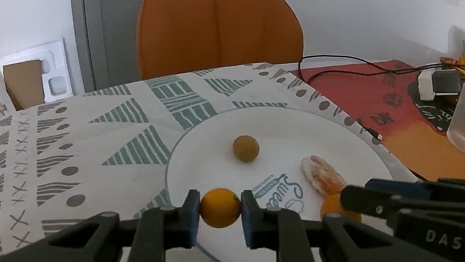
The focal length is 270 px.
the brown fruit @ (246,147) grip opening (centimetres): 2.6
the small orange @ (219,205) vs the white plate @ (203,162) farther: white plate
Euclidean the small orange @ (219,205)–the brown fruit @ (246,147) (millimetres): 145
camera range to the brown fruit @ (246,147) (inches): 10.7
